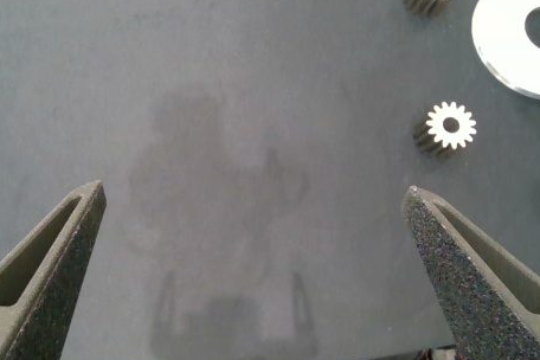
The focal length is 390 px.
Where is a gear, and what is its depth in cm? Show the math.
Location: (444, 132)
Endpoints: (428, 152), (465, 110)
Size in pixels = sqrt((465 - 428)^2 + (152 - 110)^2) = 56 px
Real size: about 4.5 cm
Depth = focal length * real size / size in pixels = 390 * 4.5 / 56 = 31.3 cm
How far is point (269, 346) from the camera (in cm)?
31.7
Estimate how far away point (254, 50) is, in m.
0.364
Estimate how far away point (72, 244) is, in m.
0.097
